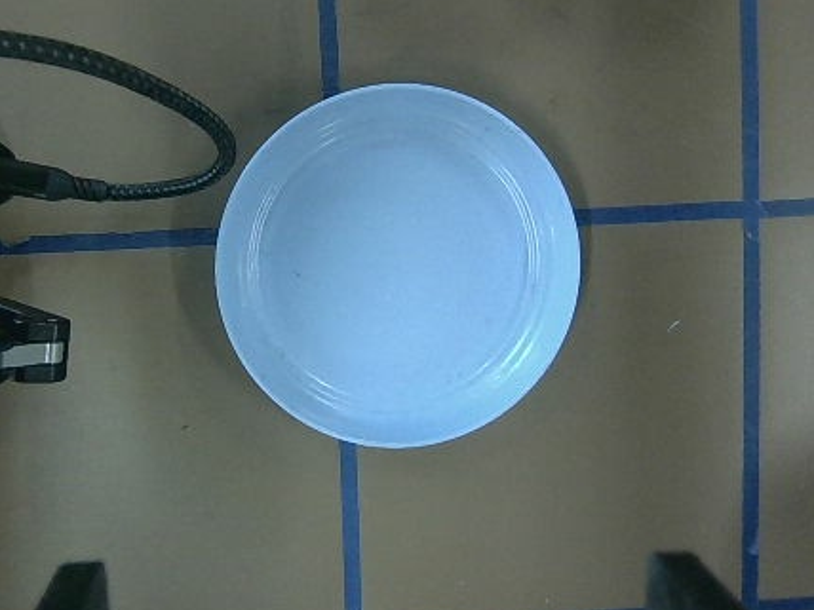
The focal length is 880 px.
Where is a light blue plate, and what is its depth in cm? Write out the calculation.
Position in the image: (402, 253)
Opposite edges: (217, 265), (579, 265)
Span in pixels = 579 - 217 = 362 px
True span: about 19.9 cm
Depth = focal length * true span / span in pixels = 880 * 19.9 / 362 = 48.4 cm
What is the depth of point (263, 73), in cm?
49.4
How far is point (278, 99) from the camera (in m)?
0.496
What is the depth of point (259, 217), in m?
0.490
